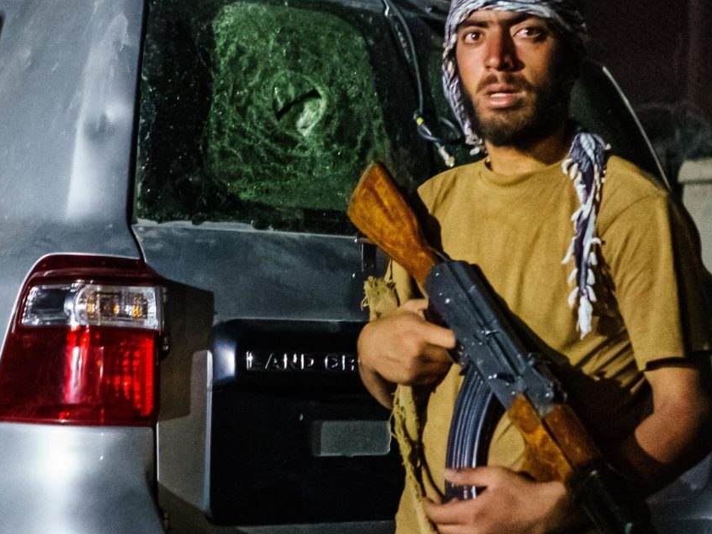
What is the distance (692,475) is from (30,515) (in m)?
1.37

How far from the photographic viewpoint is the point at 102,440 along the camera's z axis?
8.08 feet

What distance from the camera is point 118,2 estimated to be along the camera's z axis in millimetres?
2848

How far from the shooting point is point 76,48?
2806mm

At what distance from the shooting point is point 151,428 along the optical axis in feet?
8.18

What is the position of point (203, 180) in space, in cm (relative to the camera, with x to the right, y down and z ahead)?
(-29, -16, 280)

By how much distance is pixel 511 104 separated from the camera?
1938mm

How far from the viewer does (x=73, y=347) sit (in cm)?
249

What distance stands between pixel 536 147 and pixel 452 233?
172mm

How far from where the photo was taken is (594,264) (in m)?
1.87

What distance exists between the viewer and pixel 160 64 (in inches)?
112

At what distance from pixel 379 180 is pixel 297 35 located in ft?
3.86

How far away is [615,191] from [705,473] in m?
1.33

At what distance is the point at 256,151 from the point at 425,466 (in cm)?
107

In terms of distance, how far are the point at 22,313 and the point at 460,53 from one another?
37.3 inches

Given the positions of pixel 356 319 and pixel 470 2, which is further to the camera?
pixel 356 319

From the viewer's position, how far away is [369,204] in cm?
204

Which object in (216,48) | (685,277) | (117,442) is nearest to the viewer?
(685,277)

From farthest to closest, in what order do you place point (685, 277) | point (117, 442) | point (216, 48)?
point (216, 48) → point (117, 442) → point (685, 277)

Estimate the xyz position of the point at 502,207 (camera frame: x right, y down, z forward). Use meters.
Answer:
(0.19, -0.08, 1.99)

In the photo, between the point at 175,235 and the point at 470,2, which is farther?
the point at 175,235

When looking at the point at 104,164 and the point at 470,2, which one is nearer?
the point at 470,2

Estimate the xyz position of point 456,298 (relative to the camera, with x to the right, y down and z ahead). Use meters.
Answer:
(0.13, 0.04, 1.89)
